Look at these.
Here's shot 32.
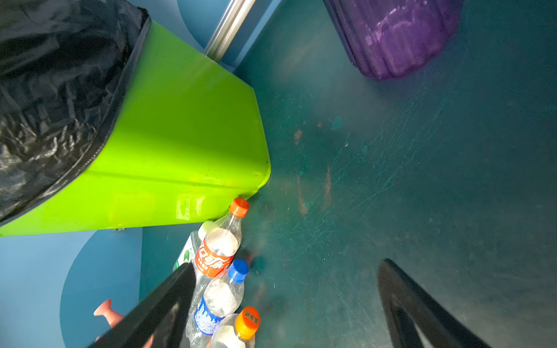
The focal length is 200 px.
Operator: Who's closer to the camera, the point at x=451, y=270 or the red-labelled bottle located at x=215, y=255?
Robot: The point at x=451, y=270 is nearer.
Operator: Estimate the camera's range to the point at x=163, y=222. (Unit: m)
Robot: That's 0.348 m.
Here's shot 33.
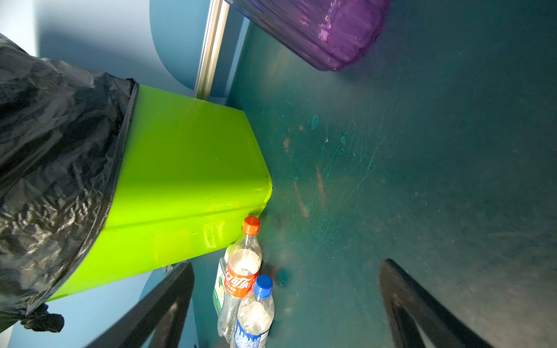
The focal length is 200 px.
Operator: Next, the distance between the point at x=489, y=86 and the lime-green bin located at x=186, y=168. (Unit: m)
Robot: ~0.321 m
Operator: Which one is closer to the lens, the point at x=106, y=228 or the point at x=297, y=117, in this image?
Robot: I'd say the point at x=106, y=228.
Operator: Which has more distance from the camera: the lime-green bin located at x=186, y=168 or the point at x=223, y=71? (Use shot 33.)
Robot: the point at x=223, y=71
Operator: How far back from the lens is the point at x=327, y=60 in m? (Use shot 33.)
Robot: About 0.205 m.
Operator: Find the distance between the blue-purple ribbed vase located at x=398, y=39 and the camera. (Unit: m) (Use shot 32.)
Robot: I'd say 0.172 m.
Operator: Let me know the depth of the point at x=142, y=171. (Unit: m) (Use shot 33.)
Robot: About 0.244 m.
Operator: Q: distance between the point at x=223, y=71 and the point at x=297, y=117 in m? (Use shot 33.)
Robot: Approximately 0.298 m.
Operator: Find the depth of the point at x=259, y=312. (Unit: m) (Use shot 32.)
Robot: Approximately 0.302 m.
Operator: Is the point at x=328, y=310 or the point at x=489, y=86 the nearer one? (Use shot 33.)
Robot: The point at x=489, y=86.
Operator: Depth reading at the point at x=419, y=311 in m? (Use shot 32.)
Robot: Looks like 0.066 m.
